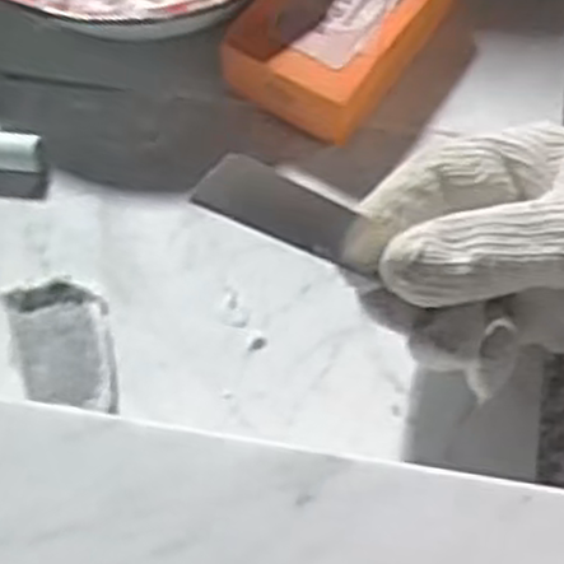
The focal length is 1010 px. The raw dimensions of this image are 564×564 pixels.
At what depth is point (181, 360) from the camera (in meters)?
0.37

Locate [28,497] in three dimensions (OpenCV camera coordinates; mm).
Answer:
(-72, 61, 285)

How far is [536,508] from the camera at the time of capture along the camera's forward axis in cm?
28.2

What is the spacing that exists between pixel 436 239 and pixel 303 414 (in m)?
0.09

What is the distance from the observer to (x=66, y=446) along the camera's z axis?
11.48 inches

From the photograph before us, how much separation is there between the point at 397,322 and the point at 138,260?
0.393 ft

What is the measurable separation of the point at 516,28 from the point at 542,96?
0.04 meters

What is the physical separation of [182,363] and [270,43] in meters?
0.13

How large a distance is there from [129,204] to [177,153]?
0.104 feet

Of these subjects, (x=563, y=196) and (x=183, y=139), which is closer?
(x=563, y=196)

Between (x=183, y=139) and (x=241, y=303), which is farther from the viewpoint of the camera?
(x=183, y=139)

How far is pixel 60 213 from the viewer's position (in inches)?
15.86

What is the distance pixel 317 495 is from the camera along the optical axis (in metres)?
0.28

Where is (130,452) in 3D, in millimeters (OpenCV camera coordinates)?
(-44, 49, 290)

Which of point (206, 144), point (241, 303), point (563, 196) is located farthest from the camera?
point (206, 144)

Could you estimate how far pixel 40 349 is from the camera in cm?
35.9

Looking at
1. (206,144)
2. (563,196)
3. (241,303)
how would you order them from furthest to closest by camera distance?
(206,144)
(241,303)
(563,196)

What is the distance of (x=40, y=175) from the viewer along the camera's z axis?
41.0cm

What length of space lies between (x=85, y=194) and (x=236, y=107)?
0.236 feet

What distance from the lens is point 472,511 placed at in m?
0.28

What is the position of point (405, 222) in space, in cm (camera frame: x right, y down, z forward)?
(3.8, -1.8, 31.0)

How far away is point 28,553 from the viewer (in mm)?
278
